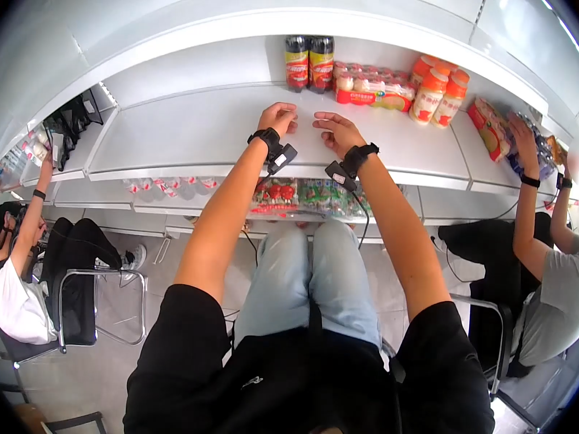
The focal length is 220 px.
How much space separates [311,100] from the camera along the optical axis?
576 millimetres

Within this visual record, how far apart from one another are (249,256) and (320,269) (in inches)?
23.66

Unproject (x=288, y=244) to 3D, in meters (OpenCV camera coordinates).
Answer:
(-0.002, 0.079, 0.630)

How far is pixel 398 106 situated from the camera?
20.01 inches

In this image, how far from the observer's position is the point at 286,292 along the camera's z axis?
544 mm

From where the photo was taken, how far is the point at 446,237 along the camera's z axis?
82.2 cm

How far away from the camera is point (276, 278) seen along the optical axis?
569 mm

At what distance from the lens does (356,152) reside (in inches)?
15.06

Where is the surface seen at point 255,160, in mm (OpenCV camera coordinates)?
(-62, -102, 390)

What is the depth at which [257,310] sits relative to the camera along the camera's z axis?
20.51 inches

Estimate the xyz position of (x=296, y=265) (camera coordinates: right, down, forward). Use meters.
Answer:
(0.020, 0.136, 0.605)

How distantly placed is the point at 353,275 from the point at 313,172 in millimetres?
290

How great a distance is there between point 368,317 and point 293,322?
206 mm

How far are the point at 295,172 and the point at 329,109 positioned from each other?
25.1 centimetres

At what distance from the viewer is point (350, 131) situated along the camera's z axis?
1.325ft

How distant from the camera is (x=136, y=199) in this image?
0.785 metres

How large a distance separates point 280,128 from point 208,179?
1.072 feet

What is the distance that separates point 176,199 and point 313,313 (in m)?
0.657
